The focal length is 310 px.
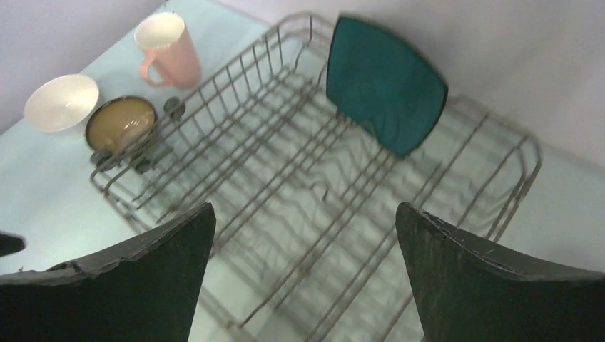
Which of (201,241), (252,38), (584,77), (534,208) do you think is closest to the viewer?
(201,241)

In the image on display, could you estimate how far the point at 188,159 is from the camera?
0.511 m

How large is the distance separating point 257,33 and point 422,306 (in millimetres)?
638

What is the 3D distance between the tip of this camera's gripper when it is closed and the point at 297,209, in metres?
0.320

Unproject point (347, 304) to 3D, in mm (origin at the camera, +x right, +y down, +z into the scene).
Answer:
(54, 174, 399)

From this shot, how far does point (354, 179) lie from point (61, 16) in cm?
62.7

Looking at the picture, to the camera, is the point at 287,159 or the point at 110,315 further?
the point at 287,159

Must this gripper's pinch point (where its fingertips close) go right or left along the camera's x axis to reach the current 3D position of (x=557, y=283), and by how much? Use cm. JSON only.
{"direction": "right", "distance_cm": 4.4}

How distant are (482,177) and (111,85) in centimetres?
68.3

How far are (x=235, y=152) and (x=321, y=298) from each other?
0.266 m

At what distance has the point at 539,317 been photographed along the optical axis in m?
0.057

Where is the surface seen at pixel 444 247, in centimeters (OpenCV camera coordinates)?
(4.3, 2.4, 9.5)

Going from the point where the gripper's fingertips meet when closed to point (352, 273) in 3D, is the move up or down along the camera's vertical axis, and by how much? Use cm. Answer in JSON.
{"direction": "down", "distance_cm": 12.3}

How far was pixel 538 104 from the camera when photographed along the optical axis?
44.7 centimetres

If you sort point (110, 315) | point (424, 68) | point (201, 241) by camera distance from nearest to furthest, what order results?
1. point (110, 315)
2. point (201, 241)
3. point (424, 68)

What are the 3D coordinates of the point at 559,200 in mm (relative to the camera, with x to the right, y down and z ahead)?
(383, 44, 457)

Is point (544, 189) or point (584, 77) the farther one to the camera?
point (544, 189)

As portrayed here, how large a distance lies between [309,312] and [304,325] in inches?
0.69

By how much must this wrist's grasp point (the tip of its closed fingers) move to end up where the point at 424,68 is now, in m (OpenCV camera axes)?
(0.136, -0.134, 0.197)

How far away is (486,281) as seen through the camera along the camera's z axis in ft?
0.238

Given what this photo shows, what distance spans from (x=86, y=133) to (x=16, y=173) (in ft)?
0.547

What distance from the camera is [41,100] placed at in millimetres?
506

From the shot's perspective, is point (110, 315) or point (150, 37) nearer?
point (110, 315)

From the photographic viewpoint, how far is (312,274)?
42.4cm

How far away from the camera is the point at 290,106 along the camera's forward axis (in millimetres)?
548

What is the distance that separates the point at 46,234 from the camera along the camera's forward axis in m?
0.467

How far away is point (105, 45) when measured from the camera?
665 millimetres
